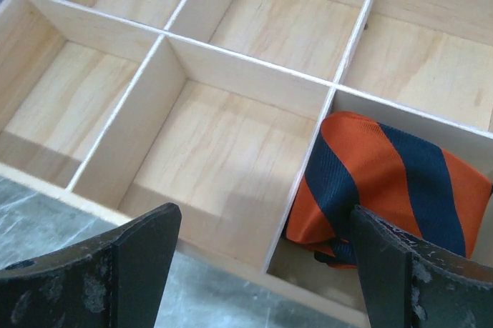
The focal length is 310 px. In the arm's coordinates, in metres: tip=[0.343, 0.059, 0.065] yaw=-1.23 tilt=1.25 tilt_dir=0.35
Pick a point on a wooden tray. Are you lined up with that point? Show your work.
Wooden tray: at (155, 101)
Where the gripper would land if it went straight down: (267, 228)
Offset right in the image ~ -0.074 m
Offset up in the image ~ 0.077 m
Image right, in the arm's axes = (cos(yaw), sin(yaw)) = (cos(-1.23), sin(-1.23)) = (0.334, -0.942)
Image up, in the arm's axes = (-sin(yaw), cos(yaw)) = (0.942, 0.334)
Move = offset right * image right + offset up * image up = -0.074 * (0.334, -0.942) + 0.077 * (0.942, 0.334) = (0.048, 0.095) m
Target = tip + move = (0.343, 0.059) + (0.048, 0.095) = (0.391, 0.154) m
Distance to move = sqrt(0.048**2 + 0.095**2) = 0.106 m
Lined up (within 0.02 m)? 0.106 >= 0.02, so no
